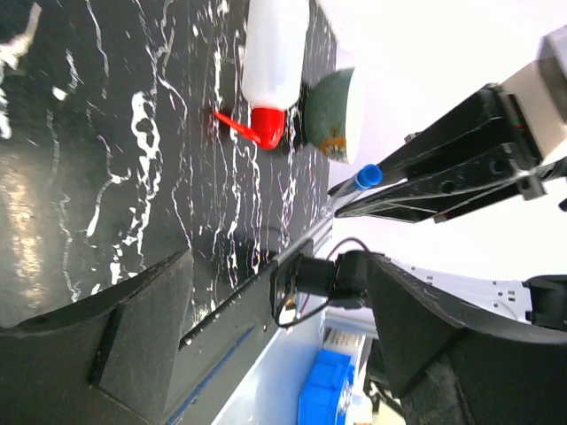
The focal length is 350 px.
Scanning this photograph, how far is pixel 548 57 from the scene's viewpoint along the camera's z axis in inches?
7.50

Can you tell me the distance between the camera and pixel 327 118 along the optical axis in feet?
1.722

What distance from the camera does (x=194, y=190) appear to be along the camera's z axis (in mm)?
298

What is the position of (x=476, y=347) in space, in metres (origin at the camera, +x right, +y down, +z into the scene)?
(0.037, 0.025, 0.066)

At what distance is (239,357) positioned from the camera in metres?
0.420

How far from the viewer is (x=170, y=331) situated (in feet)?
0.384

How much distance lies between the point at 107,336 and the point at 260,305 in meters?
0.402

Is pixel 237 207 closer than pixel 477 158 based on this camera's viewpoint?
No

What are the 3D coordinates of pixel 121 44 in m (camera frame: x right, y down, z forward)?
(-0.099, -0.104, 0.207)

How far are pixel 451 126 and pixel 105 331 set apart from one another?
22.8 cm

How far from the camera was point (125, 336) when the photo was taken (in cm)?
8.3

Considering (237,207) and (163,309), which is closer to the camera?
(163,309)

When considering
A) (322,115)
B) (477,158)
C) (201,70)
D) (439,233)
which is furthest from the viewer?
(439,233)

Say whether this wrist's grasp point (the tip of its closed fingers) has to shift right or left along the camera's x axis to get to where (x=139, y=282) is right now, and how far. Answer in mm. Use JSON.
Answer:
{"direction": "left", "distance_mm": 42}

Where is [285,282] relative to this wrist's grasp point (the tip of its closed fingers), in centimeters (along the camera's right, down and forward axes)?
(0.3, 8.5, 38.8)

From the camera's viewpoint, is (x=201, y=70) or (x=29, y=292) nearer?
(x=29, y=292)

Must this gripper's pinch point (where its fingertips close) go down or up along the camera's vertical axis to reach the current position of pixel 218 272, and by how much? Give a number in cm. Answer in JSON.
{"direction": "down", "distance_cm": 3.9}

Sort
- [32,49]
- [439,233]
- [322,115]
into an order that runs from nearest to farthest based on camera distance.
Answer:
[32,49] < [322,115] < [439,233]

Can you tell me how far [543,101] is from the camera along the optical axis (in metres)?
0.201

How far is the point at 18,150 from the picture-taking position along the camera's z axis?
0.160 metres

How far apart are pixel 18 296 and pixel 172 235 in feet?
0.389

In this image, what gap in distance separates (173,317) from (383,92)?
29.89 inches

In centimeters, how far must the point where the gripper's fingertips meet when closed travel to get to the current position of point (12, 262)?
12.9

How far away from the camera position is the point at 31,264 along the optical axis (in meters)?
0.172

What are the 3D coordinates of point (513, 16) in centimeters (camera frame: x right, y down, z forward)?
(43.9, -38.4, 65.7)

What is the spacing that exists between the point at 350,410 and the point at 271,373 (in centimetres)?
54.9

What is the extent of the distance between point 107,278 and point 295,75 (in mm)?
253
